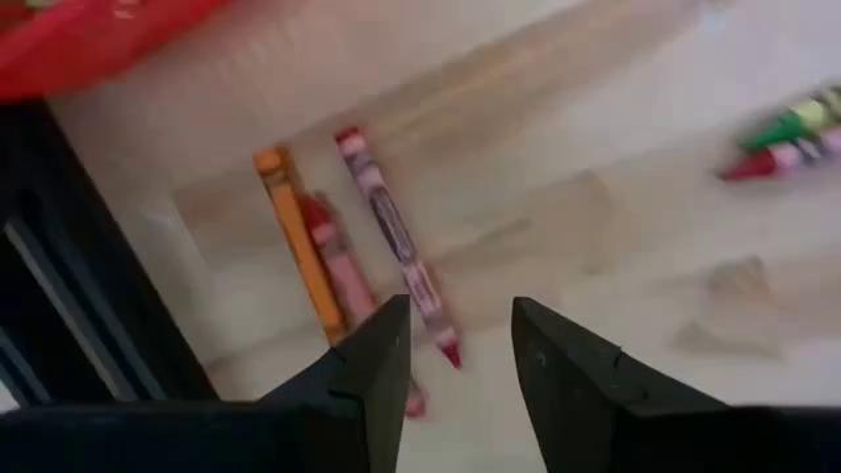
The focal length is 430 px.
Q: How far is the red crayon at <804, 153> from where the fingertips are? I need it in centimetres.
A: 10.3cm.
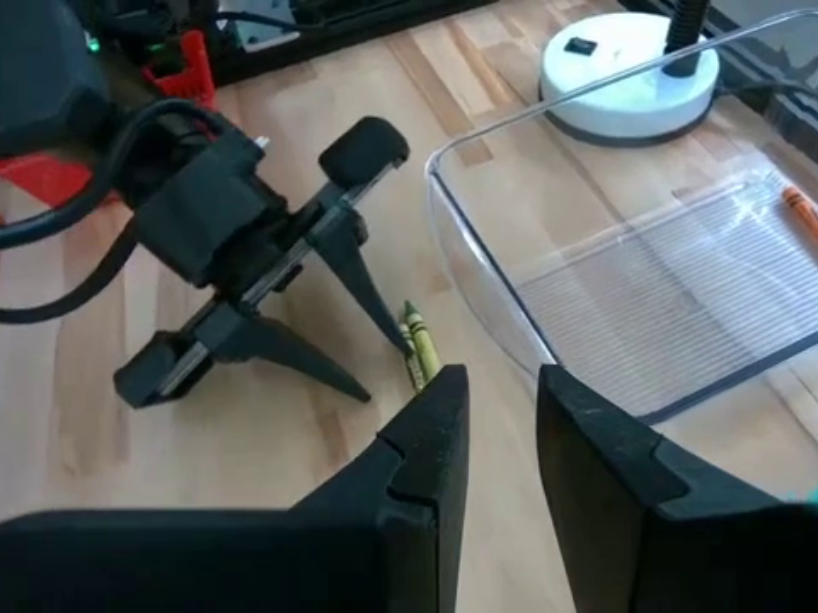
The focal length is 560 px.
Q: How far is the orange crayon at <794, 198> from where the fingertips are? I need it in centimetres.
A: 31.1cm.
